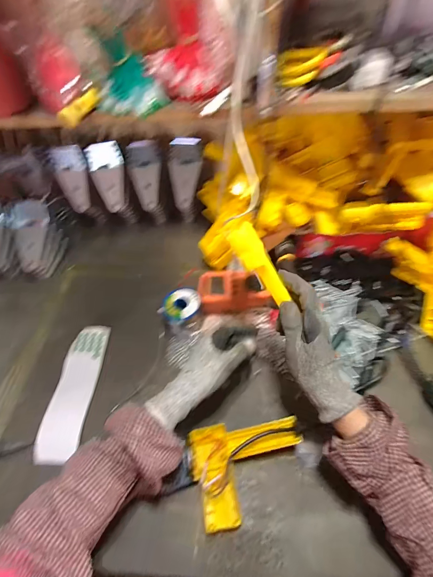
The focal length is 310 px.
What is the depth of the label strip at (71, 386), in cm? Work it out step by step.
Opposite edges: (92, 325), (51, 465)
Real size ≈ 24.0 cm
Size in the image = √((92 − 51)² + (465 − 325)²) = 146 px
Distance from the camera = focal length × real size / size in the image = 310 × 24.0 / 146 = 51.0 cm
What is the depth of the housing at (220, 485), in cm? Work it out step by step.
Opposite edges: (220, 423), (220, 532)
Real size ≈ 14.4 cm
Size in the image = 532 − 423 = 109 px
Distance from the camera = focal length × real size / size in the image = 310 × 14.4 / 109 = 41.0 cm
